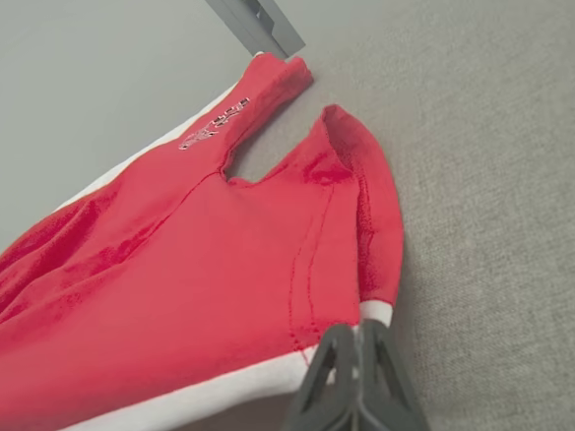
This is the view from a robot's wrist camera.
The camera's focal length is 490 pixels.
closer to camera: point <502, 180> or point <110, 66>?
Point <502, 180>

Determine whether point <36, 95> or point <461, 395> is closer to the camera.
Point <461, 395>

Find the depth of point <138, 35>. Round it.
72 cm

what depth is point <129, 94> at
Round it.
78 cm

